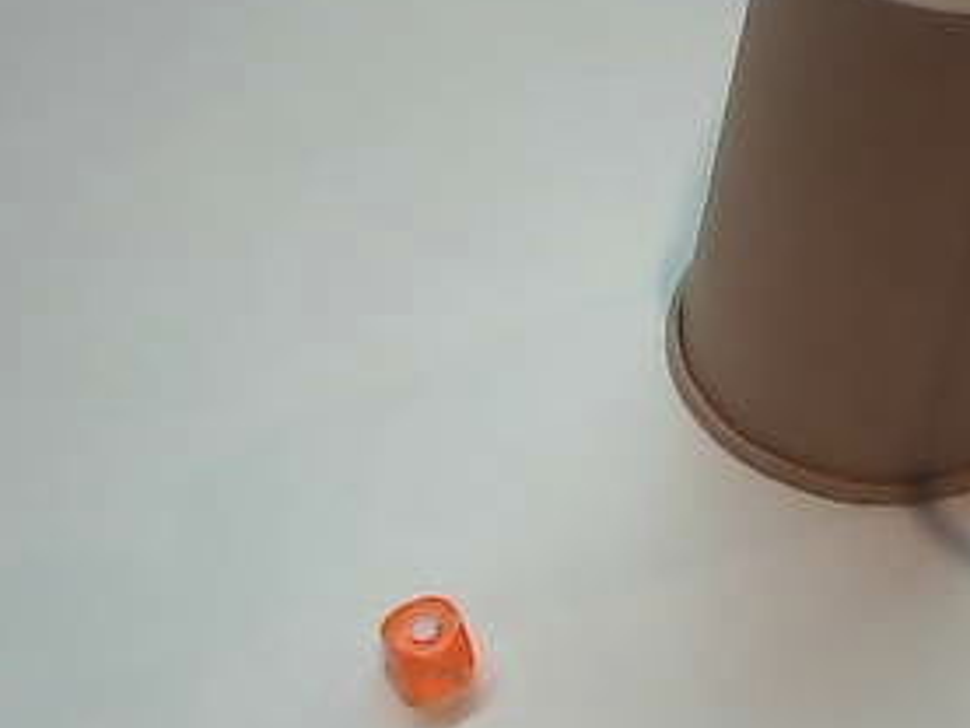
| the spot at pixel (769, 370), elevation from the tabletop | 2.1 cm |
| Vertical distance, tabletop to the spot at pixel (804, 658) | 0.0 cm |
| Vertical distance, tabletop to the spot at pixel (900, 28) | 8.8 cm |
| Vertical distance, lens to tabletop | 21.9 cm |
